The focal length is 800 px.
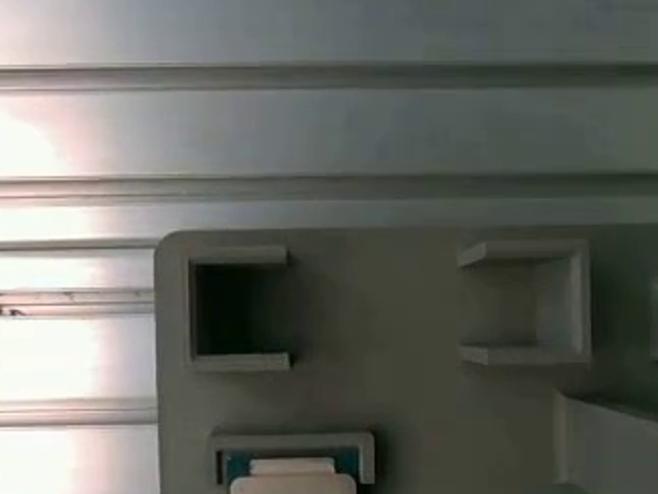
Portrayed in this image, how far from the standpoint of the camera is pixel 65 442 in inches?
11.09

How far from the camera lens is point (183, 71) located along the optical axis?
0.294 m

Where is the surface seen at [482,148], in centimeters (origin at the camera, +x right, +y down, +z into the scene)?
(5.6, -3.5, 29.4)

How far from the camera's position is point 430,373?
0.922 ft

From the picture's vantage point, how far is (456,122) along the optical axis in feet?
0.968

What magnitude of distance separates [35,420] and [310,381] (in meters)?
0.101

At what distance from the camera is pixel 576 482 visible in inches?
10.58

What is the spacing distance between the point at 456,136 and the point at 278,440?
125 millimetres

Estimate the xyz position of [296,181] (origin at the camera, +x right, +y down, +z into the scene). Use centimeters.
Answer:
(-1.2, -2.3, 29.2)

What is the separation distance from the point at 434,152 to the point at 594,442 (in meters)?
0.115

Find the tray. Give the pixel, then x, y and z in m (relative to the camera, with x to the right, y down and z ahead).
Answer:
(488, 464), at (0.057, 0.078, 0.279)

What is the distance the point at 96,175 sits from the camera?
0.289 m

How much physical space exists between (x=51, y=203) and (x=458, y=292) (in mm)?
149

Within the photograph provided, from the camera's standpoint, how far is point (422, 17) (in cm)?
29.7

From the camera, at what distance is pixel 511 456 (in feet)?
0.919
